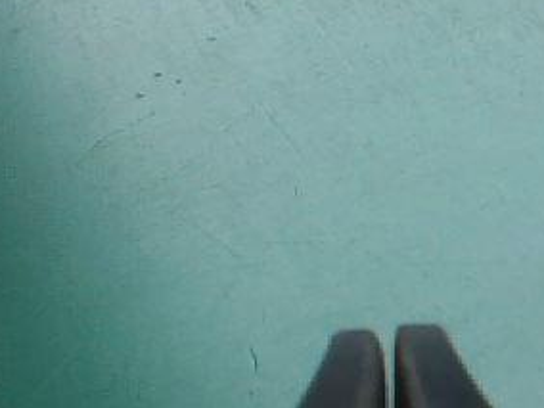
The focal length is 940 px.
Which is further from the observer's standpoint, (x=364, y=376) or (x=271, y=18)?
(x=271, y=18)

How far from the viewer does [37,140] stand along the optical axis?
1.299 feet

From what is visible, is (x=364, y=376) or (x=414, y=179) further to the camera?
(x=414, y=179)

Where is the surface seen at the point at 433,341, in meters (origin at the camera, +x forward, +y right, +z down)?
(0.108, 0.018, 0.016)

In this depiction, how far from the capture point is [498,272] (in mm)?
319

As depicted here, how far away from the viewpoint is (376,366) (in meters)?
0.105

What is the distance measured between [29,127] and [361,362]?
1.048 ft

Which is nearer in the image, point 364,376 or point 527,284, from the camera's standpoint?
point 364,376

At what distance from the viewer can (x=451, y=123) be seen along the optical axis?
36.7cm

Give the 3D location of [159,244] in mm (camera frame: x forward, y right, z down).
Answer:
(351, -40, 14)

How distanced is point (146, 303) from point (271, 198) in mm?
60

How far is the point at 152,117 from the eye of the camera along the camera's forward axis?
395 millimetres

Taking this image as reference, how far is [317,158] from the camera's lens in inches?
14.40

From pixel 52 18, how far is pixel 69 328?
6.89 inches

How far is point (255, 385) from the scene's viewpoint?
0.307 metres

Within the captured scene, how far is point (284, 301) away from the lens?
0.325m

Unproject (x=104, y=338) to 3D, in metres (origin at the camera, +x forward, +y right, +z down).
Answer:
(0.328, -0.055, 0.044)

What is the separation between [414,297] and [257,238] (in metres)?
0.062

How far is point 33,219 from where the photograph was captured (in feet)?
1.208

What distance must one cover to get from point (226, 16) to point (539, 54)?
142mm

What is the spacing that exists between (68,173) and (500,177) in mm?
167
